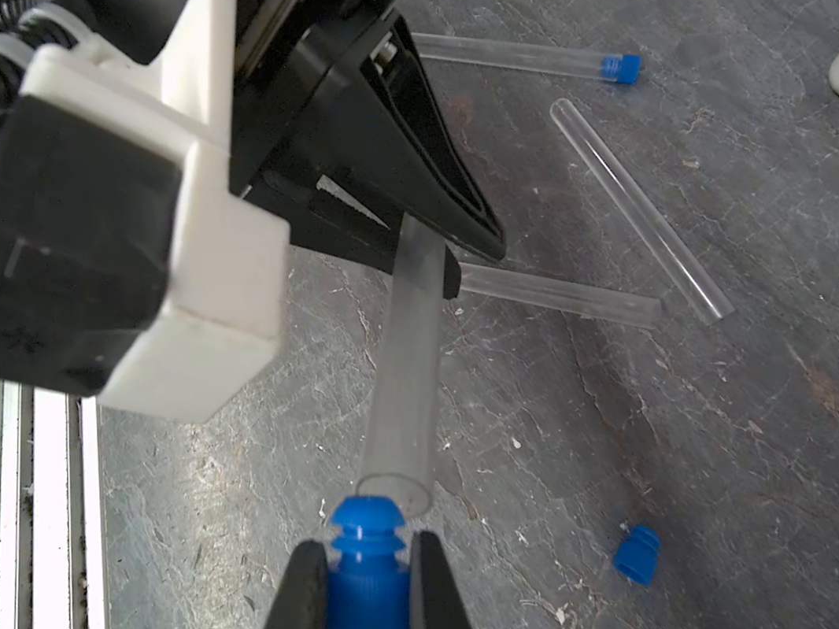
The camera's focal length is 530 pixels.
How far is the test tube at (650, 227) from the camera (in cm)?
29.4
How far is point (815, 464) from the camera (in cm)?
24.9
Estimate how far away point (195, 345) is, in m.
0.084
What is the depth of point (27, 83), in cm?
7.9
